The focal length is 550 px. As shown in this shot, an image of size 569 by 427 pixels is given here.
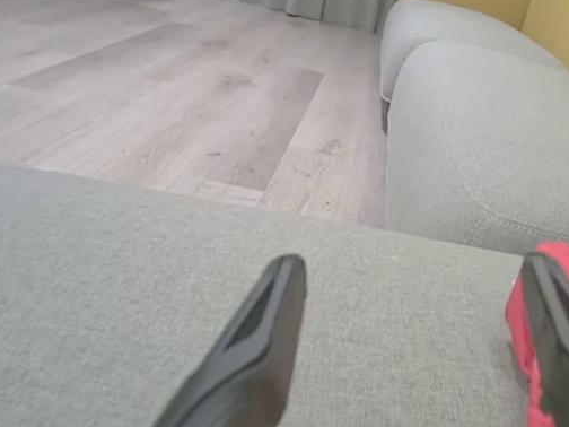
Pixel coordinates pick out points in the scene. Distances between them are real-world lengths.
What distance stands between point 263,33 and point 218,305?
270.5cm

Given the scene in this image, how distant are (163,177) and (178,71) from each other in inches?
32.86

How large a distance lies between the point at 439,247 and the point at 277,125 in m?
1.301

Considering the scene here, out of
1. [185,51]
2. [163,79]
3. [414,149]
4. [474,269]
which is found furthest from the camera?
[185,51]

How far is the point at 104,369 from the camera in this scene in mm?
238

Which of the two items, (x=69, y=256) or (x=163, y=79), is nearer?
(x=69, y=256)

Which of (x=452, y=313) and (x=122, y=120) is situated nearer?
(x=452, y=313)

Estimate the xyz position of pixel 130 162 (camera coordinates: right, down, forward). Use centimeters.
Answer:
(-32.2, -11.0, 129.0)

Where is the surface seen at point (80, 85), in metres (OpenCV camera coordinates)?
(-0.545, -0.351, 1.674)

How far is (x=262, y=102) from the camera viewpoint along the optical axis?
184.0 centimetres

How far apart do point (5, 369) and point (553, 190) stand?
0.537 m

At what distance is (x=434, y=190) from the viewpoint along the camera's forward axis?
65.4 centimetres

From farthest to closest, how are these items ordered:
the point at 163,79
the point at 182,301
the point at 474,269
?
the point at 163,79, the point at 474,269, the point at 182,301

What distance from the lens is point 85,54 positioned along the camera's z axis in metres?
1.951

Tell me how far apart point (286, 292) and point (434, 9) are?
224.5 cm

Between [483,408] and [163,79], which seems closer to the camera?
[483,408]

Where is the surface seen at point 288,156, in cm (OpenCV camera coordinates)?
(1.4, -14.6, 145.7)

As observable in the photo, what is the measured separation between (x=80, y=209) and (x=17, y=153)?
3.206ft

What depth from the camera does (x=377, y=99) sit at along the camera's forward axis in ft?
6.891

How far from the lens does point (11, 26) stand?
6.858 ft

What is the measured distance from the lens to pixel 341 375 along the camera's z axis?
24.3cm

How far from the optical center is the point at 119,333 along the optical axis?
259 millimetres

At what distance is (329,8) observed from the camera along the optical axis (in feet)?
11.541
